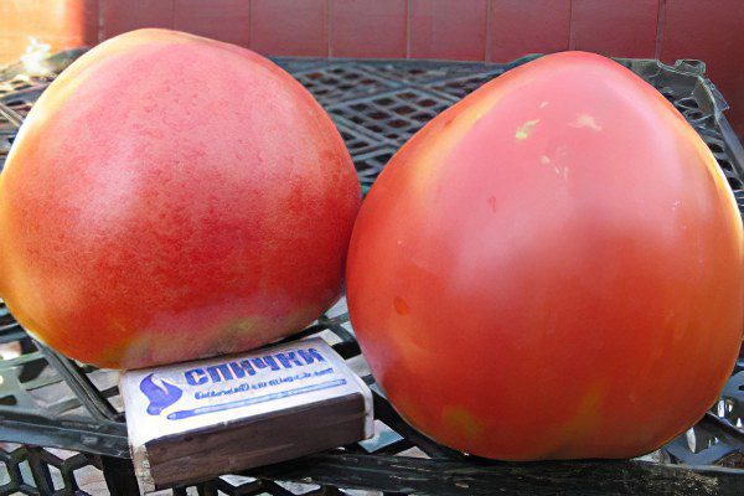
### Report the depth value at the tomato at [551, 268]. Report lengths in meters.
roughly 0.296 meters

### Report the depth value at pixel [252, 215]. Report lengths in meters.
roughly 0.338 meters

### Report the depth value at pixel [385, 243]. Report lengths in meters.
roughly 0.323 meters

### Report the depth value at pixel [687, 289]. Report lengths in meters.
roughly 0.301 meters

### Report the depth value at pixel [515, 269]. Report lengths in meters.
roughly 0.298 meters

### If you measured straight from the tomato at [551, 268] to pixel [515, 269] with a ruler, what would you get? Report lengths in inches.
roughly 0.3 inches

